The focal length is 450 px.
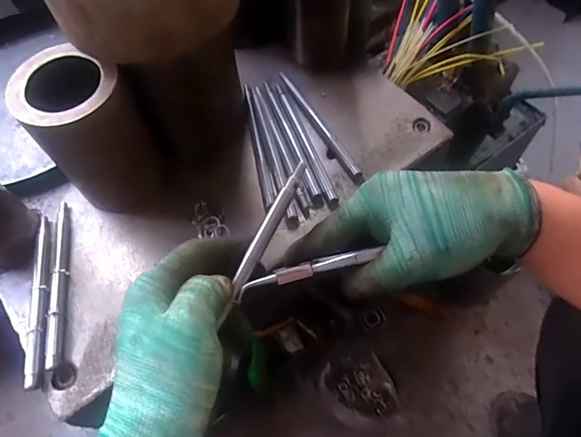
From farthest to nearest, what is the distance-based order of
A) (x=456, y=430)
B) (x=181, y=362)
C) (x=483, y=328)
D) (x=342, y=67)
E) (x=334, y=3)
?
(x=483, y=328) > (x=456, y=430) > (x=342, y=67) > (x=334, y=3) > (x=181, y=362)

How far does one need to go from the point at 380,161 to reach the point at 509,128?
0.39m

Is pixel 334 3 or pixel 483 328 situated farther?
pixel 483 328

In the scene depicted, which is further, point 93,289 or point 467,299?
point 467,299

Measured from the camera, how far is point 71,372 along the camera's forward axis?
38.1 centimetres

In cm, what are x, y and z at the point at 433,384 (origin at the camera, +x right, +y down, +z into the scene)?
(24.6, 28.4, 76.8)

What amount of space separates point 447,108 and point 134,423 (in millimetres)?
544

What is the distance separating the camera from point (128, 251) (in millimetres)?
433

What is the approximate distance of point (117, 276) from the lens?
420 millimetres

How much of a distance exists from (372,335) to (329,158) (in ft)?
1.44

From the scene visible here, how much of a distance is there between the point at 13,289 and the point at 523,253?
43.7 cm

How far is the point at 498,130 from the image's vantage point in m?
0.63

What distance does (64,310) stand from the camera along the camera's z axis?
1.311 ft

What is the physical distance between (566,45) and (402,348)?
93.1cm

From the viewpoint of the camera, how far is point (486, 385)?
766 mm

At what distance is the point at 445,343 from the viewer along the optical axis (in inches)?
31.24

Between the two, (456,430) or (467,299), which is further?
(467,299)

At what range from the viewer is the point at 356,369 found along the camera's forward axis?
77.0cm

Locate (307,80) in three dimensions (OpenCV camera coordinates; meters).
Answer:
(0.019, -0.160, 0.522)

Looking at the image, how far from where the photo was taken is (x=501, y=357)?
79.7cm

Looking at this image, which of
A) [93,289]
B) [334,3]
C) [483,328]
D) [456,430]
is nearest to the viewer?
[93,289]

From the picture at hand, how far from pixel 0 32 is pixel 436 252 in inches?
23.18

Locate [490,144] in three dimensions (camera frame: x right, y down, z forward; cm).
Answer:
(31.0, -11.5, 69.3)
